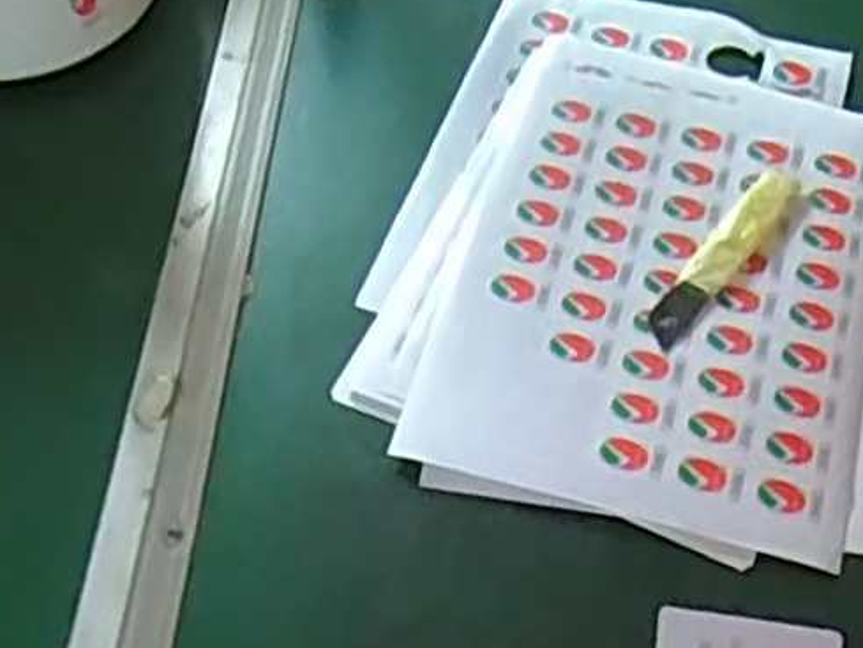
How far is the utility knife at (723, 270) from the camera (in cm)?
56.5
